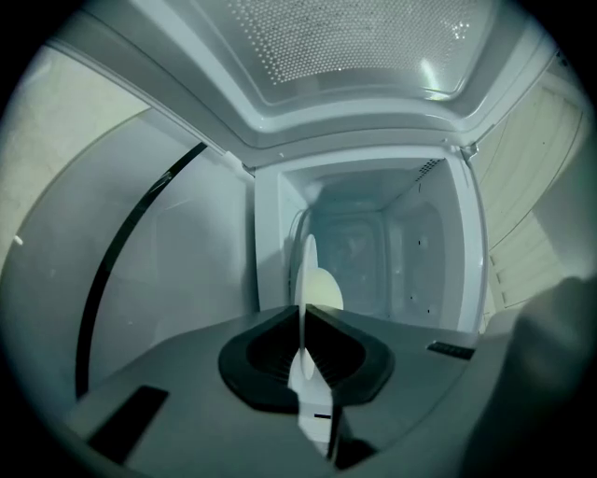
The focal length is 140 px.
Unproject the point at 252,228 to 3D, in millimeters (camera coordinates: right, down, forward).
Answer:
(-57, -11, 164)

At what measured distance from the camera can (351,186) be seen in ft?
0.73

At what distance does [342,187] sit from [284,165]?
130 mm

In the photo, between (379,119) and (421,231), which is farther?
(421,231)

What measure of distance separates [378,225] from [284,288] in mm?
311

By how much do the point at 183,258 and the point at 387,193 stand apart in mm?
292

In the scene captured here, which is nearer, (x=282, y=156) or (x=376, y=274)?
(x=282, y=156)

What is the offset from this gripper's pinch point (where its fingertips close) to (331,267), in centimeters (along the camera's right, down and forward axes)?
(7.9, 2.7, 26.2)

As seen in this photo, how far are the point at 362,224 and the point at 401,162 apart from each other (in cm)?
25.3

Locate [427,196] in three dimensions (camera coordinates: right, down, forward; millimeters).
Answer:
(161, -52, 137)

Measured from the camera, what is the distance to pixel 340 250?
36.9cm

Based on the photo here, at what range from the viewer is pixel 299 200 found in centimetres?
20.0

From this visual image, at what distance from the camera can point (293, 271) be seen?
15.0cm

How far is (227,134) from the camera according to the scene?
0.09 meters

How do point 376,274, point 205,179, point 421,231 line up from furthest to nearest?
point 376,274, point 421,231, point 205,179

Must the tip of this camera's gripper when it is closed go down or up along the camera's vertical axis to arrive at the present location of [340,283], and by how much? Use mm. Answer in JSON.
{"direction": "down", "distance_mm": 70}

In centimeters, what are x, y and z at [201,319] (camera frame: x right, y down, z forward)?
(-7.6, 6.3, 8.7)

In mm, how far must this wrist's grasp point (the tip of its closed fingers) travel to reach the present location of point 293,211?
107

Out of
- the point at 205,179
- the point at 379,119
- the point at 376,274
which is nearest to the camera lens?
the point at 379,119

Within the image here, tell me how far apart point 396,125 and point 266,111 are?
0.316ft

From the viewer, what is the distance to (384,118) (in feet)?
0.24

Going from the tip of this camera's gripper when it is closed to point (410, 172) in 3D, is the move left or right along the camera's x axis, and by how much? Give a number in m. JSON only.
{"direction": "right", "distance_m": 0.122}

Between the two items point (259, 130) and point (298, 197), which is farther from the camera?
point (298, 197)

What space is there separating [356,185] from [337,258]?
0.21m

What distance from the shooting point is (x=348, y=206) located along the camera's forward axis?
1.074 feet

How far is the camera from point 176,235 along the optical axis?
0.259ft

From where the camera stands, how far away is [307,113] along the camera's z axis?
0.08 metres
